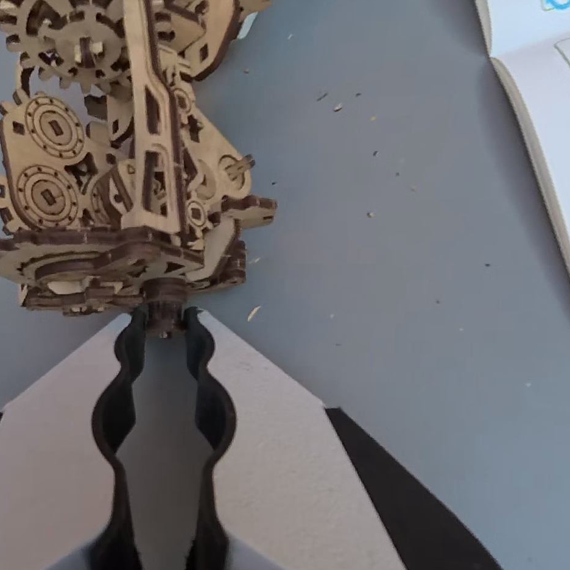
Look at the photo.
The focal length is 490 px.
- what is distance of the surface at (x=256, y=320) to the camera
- Roughly 15.8 centimetres
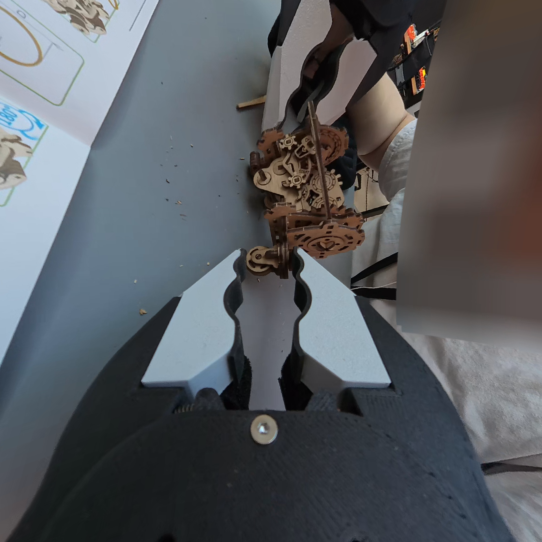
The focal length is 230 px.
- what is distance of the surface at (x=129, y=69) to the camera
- Roughly 12.0 centimetres
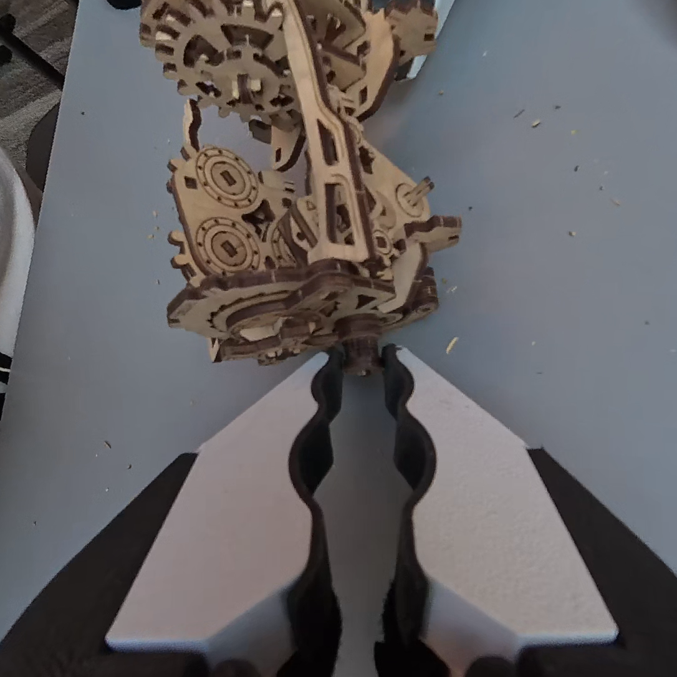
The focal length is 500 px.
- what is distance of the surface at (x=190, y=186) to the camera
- Roughly 13.5 centimetres
